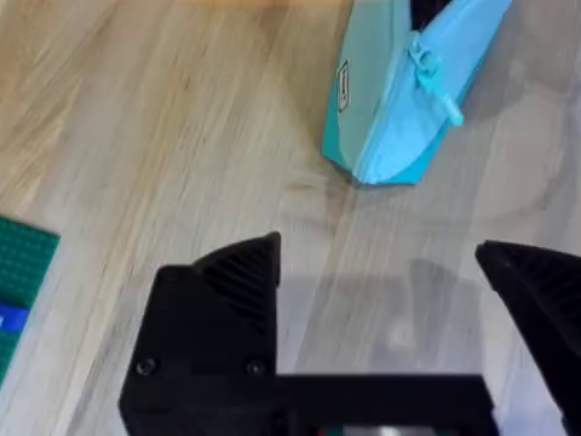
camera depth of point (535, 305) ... 0.17 m.
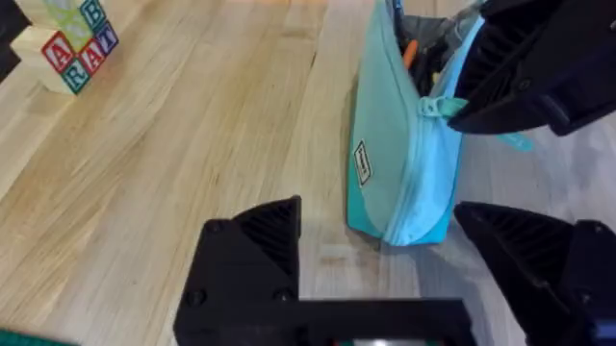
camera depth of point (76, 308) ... 0.25 m.
